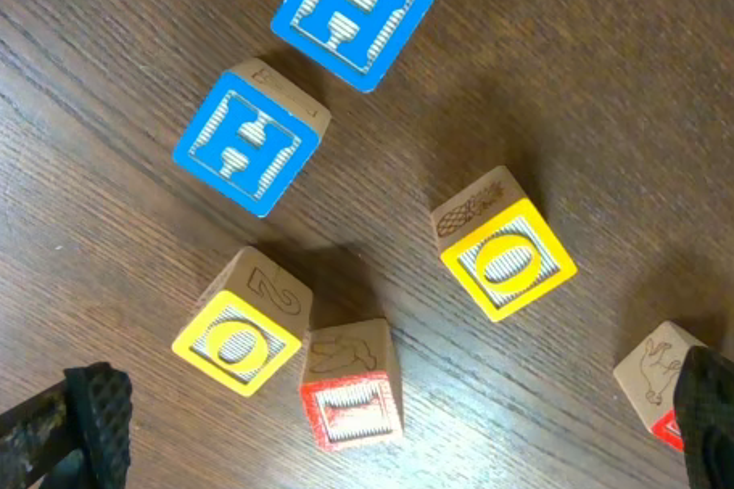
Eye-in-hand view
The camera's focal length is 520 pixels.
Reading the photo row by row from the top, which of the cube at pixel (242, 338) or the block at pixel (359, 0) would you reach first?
the block
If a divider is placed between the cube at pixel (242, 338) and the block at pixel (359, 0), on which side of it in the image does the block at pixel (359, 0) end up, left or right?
right
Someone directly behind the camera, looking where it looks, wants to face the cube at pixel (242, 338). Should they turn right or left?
left
